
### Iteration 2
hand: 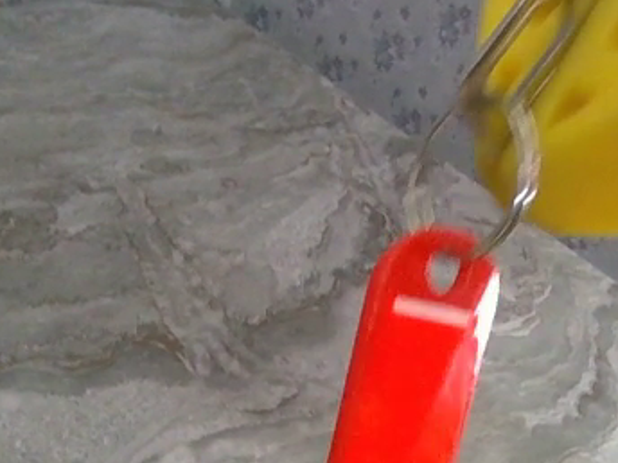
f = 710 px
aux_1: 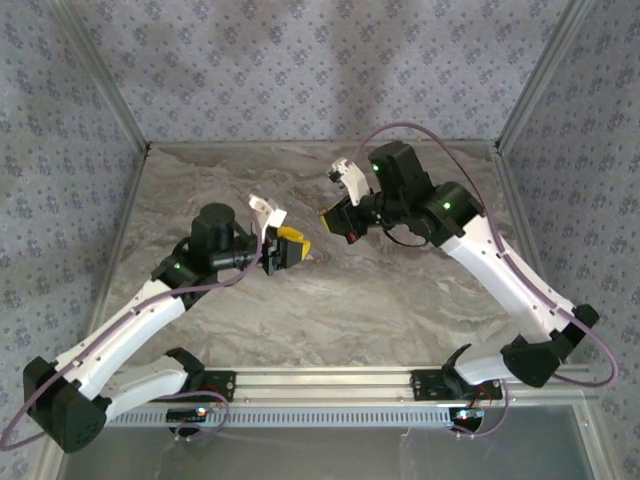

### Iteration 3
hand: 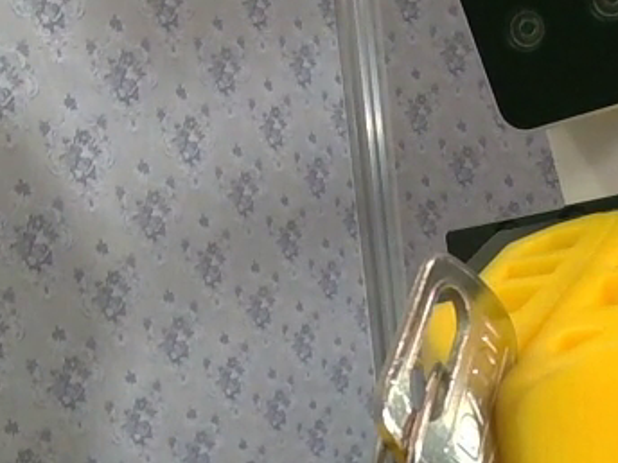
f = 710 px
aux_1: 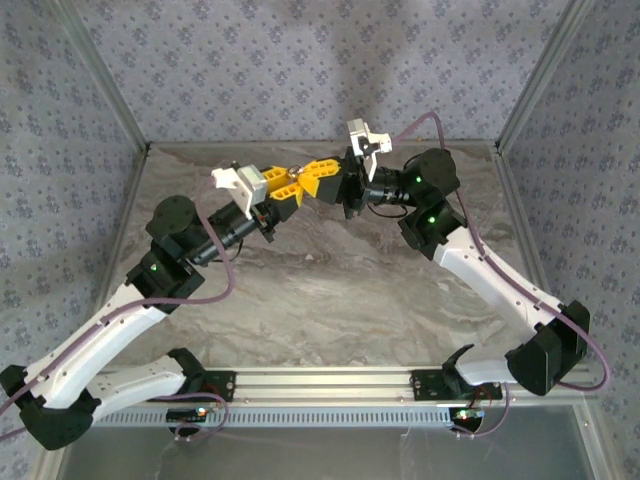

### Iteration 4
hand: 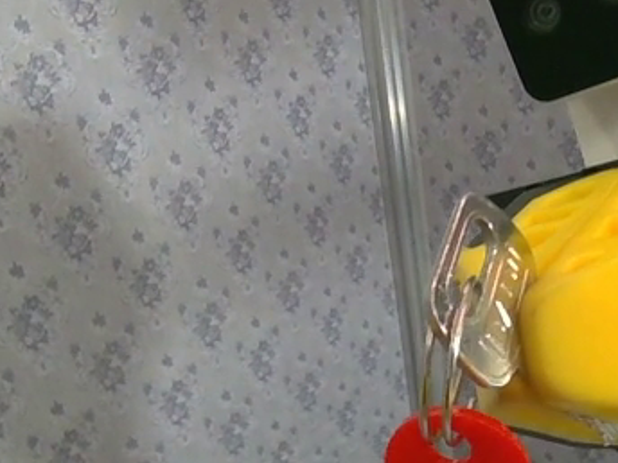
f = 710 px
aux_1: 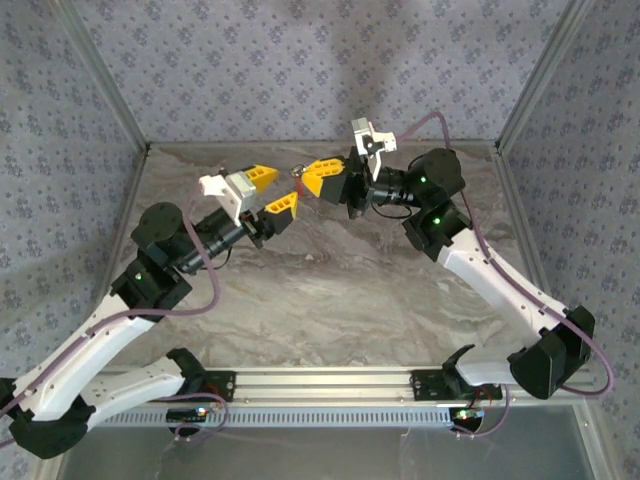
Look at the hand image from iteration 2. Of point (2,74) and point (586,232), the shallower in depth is point (586,232).
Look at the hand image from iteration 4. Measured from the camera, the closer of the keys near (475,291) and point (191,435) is the keys near (475,291).
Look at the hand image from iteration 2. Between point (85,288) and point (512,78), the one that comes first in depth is point (512,78).
